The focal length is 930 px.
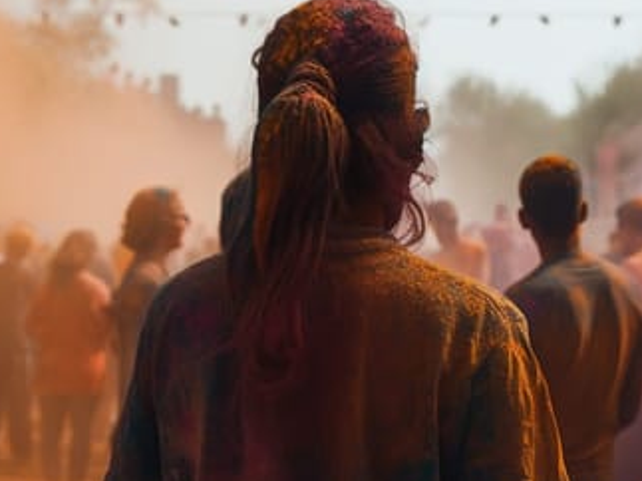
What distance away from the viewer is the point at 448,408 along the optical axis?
145 cm

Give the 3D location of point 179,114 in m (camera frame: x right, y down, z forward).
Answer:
(-6.93, -6.18, 46.20)

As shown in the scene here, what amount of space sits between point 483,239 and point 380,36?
1140 cm

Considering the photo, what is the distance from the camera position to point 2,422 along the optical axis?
34.2 ft

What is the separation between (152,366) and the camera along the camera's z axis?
1.61 metres

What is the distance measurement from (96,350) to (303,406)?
672 cm

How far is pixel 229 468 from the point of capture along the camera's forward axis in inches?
58.3

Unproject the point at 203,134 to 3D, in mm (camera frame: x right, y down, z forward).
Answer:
(-5918, -5357, 47453)

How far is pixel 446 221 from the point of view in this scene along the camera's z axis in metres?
8.67

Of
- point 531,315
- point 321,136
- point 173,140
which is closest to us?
point 321,136

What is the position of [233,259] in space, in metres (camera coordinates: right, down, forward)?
(-0.14, 0.03, 1.49)

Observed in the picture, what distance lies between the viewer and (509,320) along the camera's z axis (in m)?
1.50

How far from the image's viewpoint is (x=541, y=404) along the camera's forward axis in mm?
1503

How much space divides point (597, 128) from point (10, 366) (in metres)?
51.4

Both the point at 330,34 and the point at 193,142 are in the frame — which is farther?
the point at 193,142

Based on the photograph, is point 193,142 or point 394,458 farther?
point 193,142

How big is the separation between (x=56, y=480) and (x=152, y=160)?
113ft

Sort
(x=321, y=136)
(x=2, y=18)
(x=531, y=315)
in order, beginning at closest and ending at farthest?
(x=321, y=136), (x=531, y=315), (x=2, y=18)

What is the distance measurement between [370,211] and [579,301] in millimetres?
2327

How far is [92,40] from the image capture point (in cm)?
3375

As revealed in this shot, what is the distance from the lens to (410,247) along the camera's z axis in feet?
5.28

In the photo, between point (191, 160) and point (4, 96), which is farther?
point (191, 160)

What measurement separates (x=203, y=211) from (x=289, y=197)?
4141 cm
